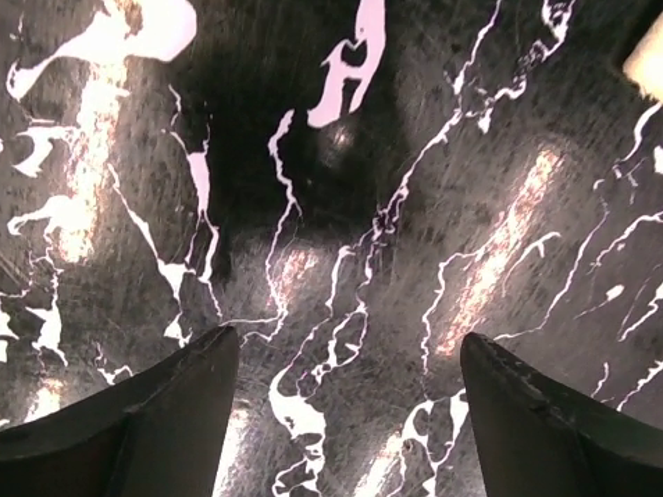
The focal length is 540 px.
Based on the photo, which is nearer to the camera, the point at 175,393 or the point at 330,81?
the point at 175,393

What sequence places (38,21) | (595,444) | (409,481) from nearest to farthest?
(595,444) → (38,21) → (409,481)

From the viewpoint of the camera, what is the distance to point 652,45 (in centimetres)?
14.5

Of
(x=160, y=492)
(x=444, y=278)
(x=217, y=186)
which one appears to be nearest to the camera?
(x=160, y=492)

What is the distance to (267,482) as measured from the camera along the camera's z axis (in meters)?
0.21

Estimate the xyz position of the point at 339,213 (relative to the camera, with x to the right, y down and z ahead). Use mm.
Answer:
(3, -10, 161)

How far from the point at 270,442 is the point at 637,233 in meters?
0.15

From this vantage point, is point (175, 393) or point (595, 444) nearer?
point (595, 444)

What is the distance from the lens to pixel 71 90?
0.454 ft

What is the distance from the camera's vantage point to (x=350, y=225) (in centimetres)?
16.3

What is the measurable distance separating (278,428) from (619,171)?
0.474 ft

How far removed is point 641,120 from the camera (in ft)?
0.53

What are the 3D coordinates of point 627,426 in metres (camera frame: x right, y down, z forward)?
(0.046, 0.028, 0.081)

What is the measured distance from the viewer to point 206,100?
143mm

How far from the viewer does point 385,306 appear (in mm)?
178

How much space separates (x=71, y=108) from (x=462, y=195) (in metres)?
0.11

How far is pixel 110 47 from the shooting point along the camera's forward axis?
0.444ft

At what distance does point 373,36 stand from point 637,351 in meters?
0.15

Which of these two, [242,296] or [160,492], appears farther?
[242,296]

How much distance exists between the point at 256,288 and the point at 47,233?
6.0 cm

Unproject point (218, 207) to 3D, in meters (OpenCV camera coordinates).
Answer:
(-0.032, -0.011, 0.156)

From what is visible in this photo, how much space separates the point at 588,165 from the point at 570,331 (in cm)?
6.3

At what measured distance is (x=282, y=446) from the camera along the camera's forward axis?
0.20 m
